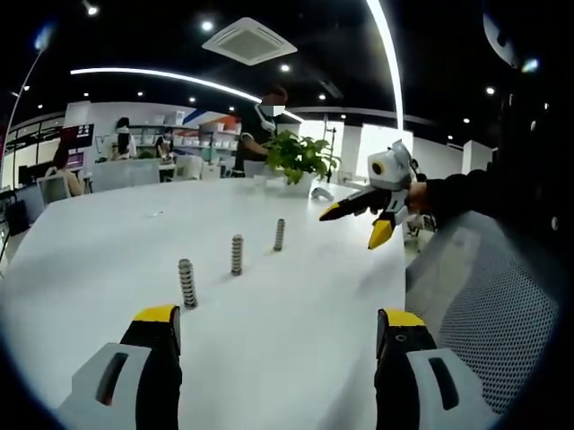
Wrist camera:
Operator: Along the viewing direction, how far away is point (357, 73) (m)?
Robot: 2.451 m
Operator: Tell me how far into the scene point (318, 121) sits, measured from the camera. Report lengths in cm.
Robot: 481.6 cm
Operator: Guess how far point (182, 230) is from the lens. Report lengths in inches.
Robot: 14.7 in
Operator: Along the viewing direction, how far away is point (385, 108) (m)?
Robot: 3.538 m
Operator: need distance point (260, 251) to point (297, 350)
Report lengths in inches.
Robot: 8.2 in
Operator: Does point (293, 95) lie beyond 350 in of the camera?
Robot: no
